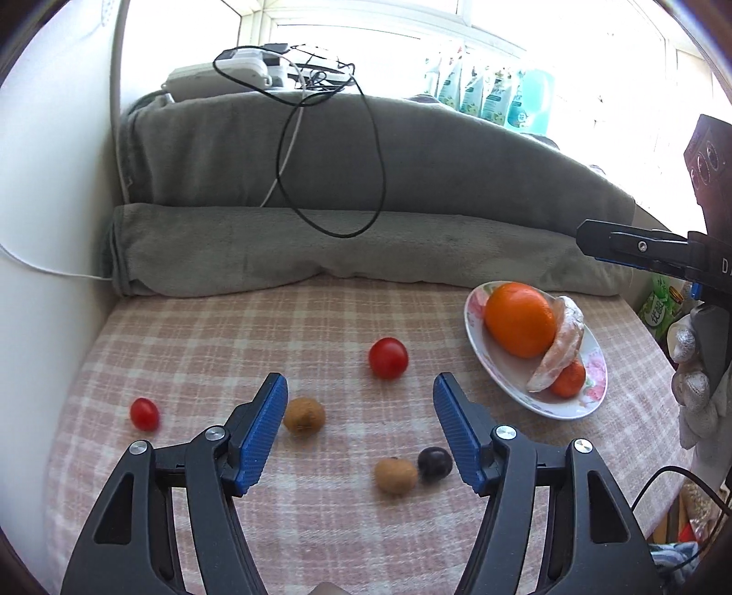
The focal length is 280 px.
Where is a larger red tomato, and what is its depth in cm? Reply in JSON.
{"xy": [388, 359], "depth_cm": 21.4}
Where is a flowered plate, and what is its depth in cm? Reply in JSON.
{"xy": [476, 315], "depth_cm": 25.7}
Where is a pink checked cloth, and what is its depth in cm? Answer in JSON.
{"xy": [228, 330], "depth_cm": 24.0}
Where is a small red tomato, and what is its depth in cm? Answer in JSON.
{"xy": [144, 413], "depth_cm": 15.0}
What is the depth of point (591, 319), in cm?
32.4
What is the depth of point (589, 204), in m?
0.32
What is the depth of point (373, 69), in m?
0.58
